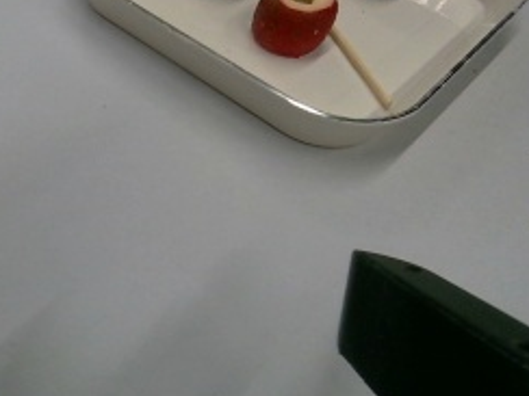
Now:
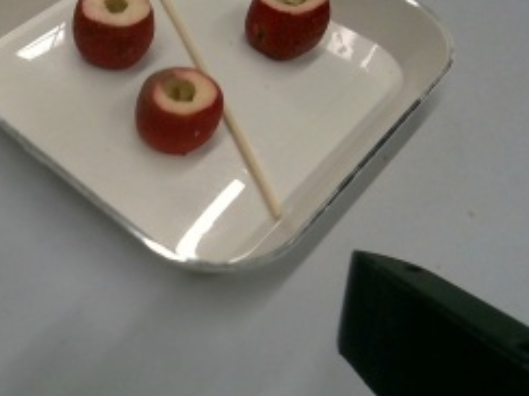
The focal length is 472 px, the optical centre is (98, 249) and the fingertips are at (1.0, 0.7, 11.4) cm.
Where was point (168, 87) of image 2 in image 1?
out of view
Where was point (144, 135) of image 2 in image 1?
[261, 39]
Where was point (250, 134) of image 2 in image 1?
[356, 44]
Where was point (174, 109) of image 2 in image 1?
[297, 7]
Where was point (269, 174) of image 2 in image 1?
[376, 72]
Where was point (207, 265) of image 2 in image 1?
[334, 117]
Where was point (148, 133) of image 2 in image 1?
[269, 32]
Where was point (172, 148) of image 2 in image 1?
[288, 48]
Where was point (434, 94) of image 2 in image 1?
[512, 24]
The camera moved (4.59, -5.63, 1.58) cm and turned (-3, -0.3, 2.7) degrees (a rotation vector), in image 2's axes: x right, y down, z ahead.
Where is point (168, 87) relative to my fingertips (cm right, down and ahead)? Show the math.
Same point in image 1: out of view, so can't triangulate
Estimated depth ≈ 15.8 cm
Right of the camera = (x - centre x) · depth / focal length = (168 - 98) · 15.8 / 472 = 2.3 cm
Down from the camera = (y - centre y) · depth / focal length = (87 - 249) · 15.8 / 472 = -5.4 cm
From the fingertips = (right, down, depth) - fingertips = (2.3, -5.4, 15.8) - (1.0, 0.7, 11.4) = (1.3, -6.1, 4.4) cm
Between the fingers? no
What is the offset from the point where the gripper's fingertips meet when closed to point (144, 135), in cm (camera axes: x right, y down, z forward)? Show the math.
Same point in image 1: (261, 39)
Lens distortion: small
Without the rotation = (261, 39) rotated by (3, 0.3, -2.7) degrees = (257, 0)
Shift in y = 0 - 135 = -135 px
Pixels from centre = 0 - 249 = -249 px
Depth = (focal length · move down - pixels from centre · move ahead) / shift = (472 · (-5.63) - (-249) · 1.58) / (-135) = (-2657.36 - (-393.42)) / (-135) = -2263.94 / (-135) = 16.8 cm
Right of the camera = (x - centre x) · depth / focal length = (144 - 98) · 16.8 / 472 = 1.6 cm
Down from the camera = (y - centre y) · depth / focal length = (135 - 249) · 16.8 / 472 = -4.1 cm
From the fingertips = (right, down, depth) - fingertips = (1.6, -4.1, 16.8) - (1.0, 0.7, 11.4) = (0.6, -4.8, 5.4) cm
Between the fingers? no
